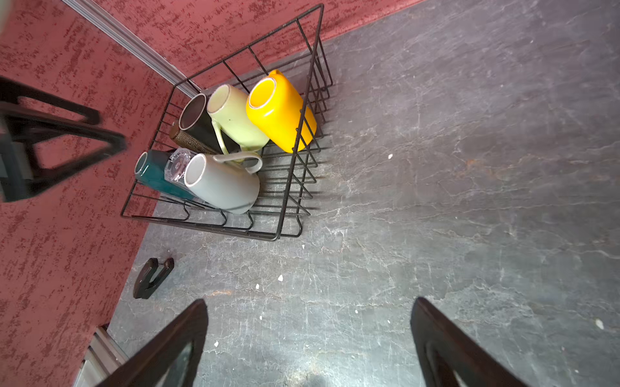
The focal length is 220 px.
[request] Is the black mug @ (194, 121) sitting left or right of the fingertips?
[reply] left
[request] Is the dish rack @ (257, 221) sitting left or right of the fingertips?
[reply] left
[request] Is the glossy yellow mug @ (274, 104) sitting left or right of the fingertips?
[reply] left
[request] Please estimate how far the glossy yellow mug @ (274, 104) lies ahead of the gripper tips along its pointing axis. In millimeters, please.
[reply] around 259 mm
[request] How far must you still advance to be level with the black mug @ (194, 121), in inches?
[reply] around 14.1 in
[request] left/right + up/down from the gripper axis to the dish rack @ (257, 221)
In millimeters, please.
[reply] 96 mm left; 147 mm down
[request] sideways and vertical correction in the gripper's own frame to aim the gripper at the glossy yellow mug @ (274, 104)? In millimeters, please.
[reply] 47 mm left; 52 mm up
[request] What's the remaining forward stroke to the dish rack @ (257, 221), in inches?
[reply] around 11.1 in
